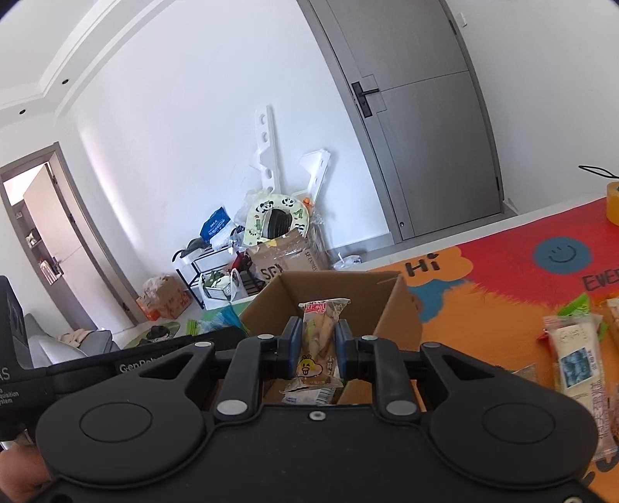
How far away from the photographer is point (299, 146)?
5.797ft

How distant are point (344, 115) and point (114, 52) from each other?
2.00 meters

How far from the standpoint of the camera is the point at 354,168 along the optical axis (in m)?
1.79

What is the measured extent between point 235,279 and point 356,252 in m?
0.87

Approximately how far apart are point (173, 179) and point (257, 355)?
7.446 feet

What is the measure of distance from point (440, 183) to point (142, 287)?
277.9 cm

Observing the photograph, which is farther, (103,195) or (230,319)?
(103,195)

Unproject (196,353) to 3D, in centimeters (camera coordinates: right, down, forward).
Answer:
(-3.8, 3.0, 8.1)

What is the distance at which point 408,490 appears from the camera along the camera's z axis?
1.33 inches

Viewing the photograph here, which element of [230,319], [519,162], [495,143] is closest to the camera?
[230,319]

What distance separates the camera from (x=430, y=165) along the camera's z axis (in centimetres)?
171.0

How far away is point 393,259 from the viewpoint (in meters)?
0.48

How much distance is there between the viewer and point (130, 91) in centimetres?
164.2

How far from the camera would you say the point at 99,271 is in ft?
7.37

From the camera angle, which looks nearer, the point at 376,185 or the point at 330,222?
the point at 376,185

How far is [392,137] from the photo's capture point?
1662 millimetres

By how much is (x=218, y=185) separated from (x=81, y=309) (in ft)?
7.67

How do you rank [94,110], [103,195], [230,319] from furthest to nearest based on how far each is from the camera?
1. [103,195]
2. [94,110]
3. [230,319]

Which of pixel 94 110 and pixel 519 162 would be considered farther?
pixel 94 110

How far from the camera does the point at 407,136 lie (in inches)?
64.69

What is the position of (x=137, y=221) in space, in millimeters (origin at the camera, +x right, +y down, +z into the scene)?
(-1612, -303, 2213)

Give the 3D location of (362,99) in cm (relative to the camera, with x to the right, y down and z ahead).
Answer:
(27.1, -95.2, 157.1)

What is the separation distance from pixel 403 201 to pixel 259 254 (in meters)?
1.00
